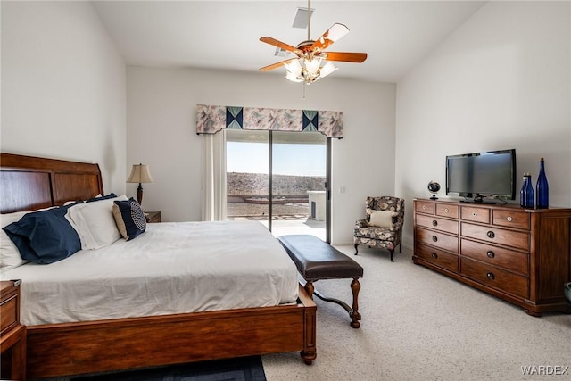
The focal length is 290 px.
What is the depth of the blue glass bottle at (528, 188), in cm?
276.6
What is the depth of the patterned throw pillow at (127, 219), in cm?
258.6
